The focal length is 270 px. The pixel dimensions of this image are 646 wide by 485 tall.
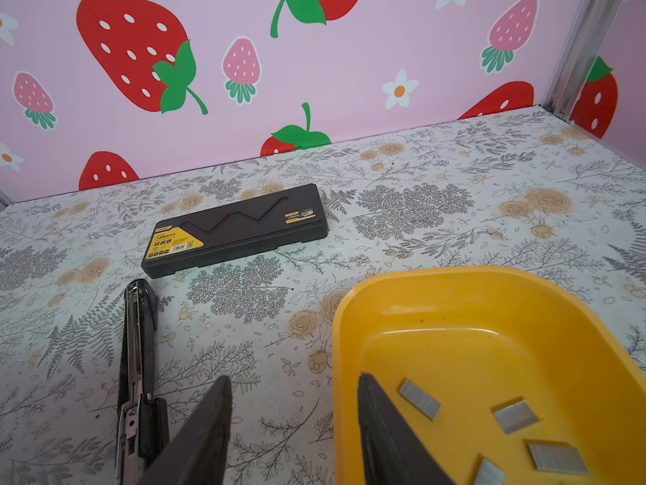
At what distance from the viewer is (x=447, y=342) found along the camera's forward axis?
245mm

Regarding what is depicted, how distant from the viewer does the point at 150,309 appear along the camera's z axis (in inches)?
11.53

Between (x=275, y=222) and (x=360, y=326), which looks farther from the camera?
(x=275, y=222)

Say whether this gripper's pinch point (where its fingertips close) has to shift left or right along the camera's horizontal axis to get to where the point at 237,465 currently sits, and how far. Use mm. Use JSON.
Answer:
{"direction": "left", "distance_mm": 55}

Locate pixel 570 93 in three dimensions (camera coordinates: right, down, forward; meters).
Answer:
(0.422, -0.240, 0.509)

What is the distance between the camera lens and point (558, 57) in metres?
0.496

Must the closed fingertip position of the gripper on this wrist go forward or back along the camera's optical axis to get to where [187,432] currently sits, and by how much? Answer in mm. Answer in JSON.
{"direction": "back", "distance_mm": 29}

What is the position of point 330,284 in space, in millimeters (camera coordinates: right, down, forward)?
(6, 43, 306)

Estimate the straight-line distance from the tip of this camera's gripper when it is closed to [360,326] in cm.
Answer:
14.6

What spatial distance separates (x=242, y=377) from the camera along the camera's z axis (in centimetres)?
24.8

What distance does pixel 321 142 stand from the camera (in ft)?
1.829

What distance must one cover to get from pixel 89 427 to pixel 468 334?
1.143ft

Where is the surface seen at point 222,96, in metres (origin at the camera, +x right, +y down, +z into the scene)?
(-0.190, -0.256, 0.485)

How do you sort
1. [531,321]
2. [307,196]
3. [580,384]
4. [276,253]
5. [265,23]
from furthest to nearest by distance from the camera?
[265,23], [307,196], [276,253], [531,321], [580,384]

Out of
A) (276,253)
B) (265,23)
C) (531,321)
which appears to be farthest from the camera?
(265,23)

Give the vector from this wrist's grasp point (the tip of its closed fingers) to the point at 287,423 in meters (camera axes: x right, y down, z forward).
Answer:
(-0.018, 0.088, 0.126)

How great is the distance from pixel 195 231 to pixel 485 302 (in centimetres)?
33.6

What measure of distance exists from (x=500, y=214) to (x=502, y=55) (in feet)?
1.023

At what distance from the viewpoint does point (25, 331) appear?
12.22 inches

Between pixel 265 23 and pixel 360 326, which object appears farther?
pixel 265 23

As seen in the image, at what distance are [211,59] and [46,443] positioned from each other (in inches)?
20.55

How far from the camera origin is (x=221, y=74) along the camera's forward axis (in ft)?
1.516

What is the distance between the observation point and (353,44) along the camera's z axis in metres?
0.452

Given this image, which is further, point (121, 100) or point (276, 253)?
point (121, 100)

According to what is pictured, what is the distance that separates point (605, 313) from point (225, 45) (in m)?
0.572

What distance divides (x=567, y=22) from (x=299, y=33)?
1.389 feet

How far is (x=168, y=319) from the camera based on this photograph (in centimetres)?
29.8
